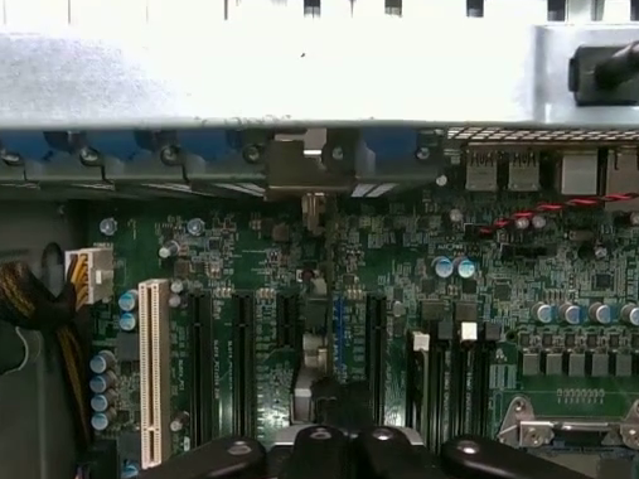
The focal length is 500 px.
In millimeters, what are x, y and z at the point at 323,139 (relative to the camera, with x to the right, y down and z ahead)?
(1, -24, 119)

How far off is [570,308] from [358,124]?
18.1 cm

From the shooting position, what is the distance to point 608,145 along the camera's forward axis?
0.628 feet

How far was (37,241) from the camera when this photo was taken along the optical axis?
20.6 cm

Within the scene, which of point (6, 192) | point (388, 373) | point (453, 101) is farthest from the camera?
point (388, 373)

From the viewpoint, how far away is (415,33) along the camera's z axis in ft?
0.26

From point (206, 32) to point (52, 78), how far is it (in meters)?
0.03

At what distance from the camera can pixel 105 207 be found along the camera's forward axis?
0.23 m

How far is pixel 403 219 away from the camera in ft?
0.75

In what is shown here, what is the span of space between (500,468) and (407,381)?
13.6 centimetres

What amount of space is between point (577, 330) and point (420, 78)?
19.3 cm

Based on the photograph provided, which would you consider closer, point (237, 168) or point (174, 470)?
point (174, 470)

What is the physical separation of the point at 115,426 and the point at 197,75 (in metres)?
0.21

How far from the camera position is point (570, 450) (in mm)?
227

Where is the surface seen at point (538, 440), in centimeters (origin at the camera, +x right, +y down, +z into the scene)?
(10.1, 9.2, 22.4)

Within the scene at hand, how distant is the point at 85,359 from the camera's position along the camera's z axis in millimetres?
231

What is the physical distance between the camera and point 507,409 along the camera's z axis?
0.23 metres

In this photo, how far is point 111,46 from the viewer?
0.260 ft

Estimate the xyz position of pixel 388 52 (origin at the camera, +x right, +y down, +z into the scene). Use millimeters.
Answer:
(11, -29, 78)

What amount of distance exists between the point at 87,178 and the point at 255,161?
0.04 meters

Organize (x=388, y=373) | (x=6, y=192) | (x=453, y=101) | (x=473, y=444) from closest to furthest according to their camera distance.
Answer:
(x=453, y=101), (x=473, y=444), (x=6, y=192), (x=388, y=373)

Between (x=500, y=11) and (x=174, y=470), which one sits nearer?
(x=174, y=470)

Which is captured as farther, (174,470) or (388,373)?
(388,373)
